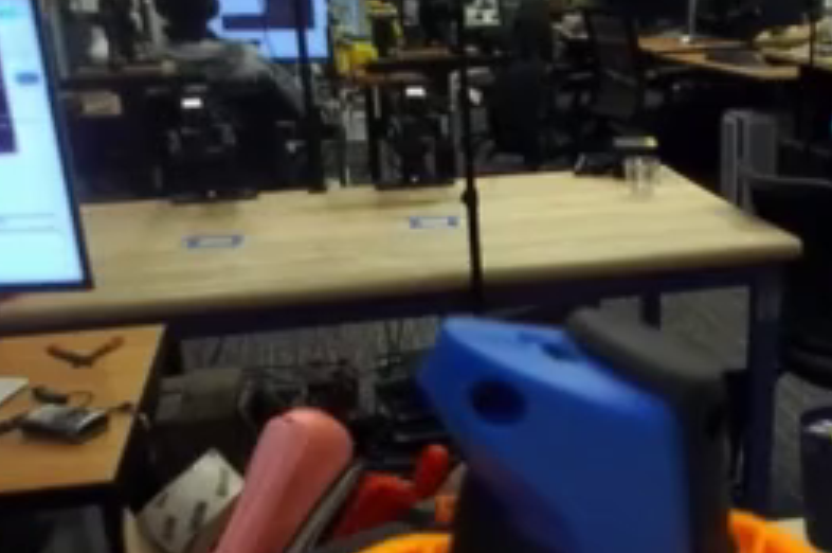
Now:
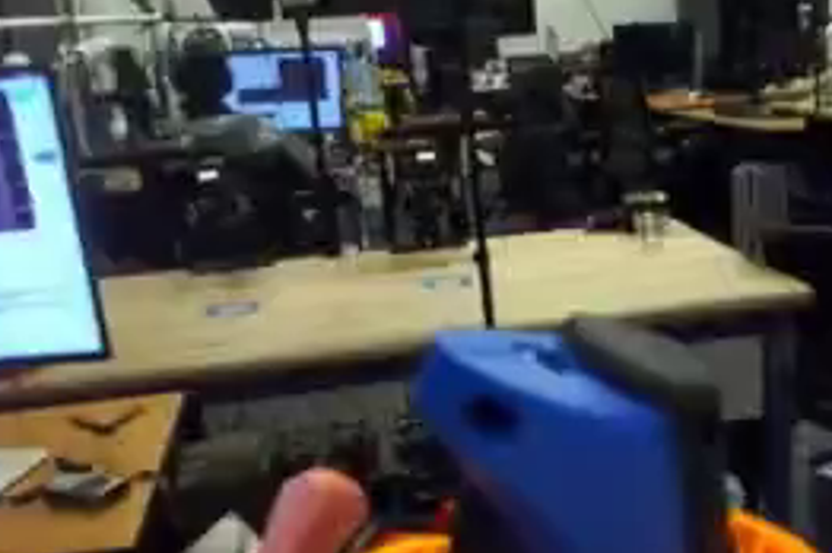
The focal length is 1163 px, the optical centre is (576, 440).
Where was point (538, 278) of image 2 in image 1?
[524, 220]
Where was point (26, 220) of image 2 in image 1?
[8, 144]
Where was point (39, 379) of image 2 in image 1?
[17, 307]
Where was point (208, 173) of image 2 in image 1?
[191, 100]
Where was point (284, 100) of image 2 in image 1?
[270, 27]
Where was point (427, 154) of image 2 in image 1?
[416, 89]
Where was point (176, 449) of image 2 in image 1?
[155, 383]
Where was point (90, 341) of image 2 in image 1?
[71, 270]
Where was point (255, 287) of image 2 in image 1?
[237, 220]
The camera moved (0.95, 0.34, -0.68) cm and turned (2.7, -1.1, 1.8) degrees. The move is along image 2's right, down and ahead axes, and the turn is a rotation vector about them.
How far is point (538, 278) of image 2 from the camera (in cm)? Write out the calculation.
Same point in image 1: (524, 220)
Lens distortion: small
Corrected for the turn = (524, 220) rotated by (-2.7, 1.1, -1.8) degrees = (541, 278)
Shift in x = 541 - 538 = 3 px, too small to triangulate
Estimated depth ~ 257.3 cm
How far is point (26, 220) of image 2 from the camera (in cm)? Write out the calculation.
Same point in image 1: (8, 144)
Lens distortion: small
Corrected for the turn = (8, 144) rotated by (-2.7, 1.1, -1.8) degrees = (33, 221)
Shift in x = 33 - 26 = 7 px, too small to triangulate
Estimated depth ~ 146.0 cm
